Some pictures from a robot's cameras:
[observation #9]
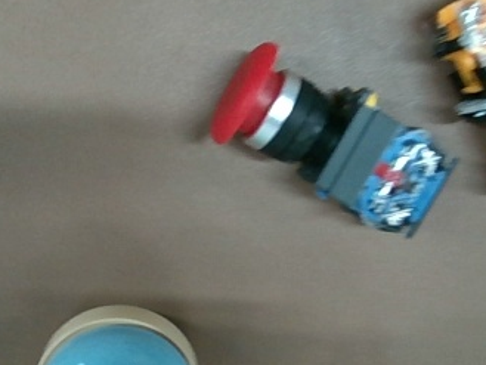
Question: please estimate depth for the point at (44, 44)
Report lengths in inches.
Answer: 7.9

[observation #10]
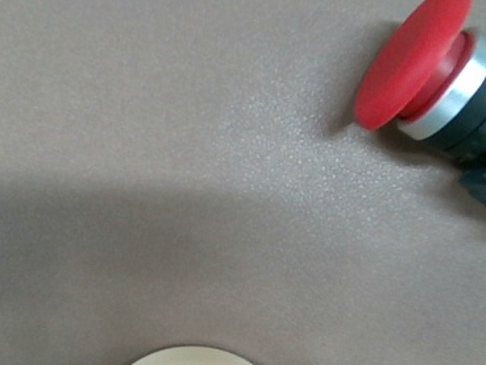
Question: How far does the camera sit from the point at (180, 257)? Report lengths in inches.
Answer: 5.7

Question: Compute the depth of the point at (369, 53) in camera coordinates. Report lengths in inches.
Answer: 5.9

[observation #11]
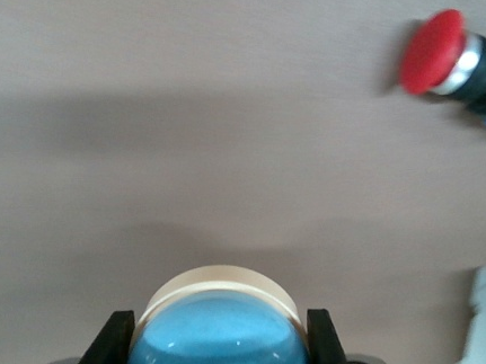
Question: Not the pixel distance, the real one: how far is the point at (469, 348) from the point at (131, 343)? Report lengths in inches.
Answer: 7.3

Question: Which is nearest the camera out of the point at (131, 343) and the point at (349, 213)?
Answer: point at (131, 343)

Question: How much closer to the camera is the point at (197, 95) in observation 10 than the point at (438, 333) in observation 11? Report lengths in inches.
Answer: 3.7

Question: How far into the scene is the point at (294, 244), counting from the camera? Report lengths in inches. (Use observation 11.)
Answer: 9.0

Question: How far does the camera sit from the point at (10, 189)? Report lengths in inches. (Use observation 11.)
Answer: 8.9

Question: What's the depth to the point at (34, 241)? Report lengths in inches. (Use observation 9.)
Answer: 8.3

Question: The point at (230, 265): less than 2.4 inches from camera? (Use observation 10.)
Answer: no

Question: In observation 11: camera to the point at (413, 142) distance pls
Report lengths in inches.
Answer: 8.5

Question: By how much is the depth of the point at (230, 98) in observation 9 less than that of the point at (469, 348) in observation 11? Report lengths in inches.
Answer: 1.8

